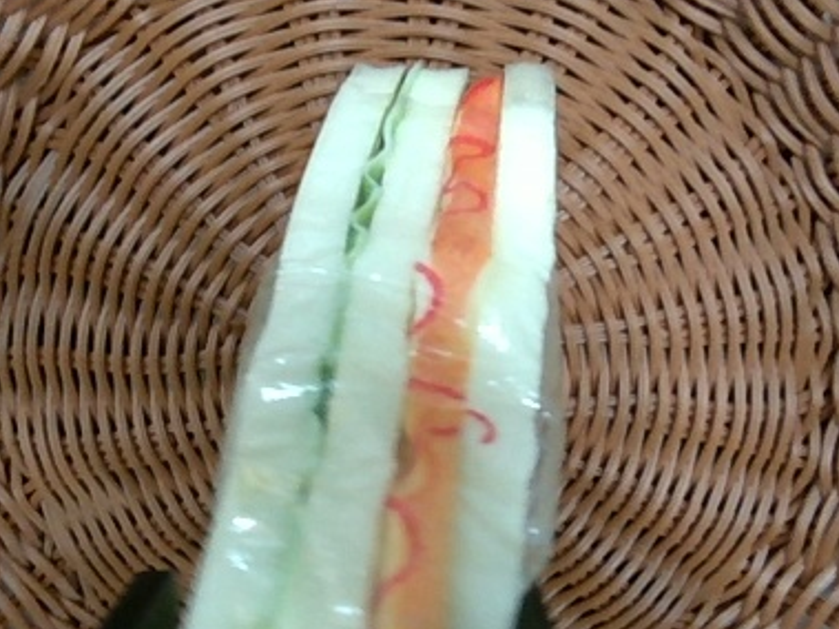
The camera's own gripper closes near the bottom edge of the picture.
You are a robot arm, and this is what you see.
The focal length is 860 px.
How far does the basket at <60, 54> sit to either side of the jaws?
7.1 cm to the left to line up with the basket at <60, 54>.
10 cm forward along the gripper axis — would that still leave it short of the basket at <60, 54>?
nope
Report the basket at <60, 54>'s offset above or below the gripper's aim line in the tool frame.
Looks like 11.2 cm up.
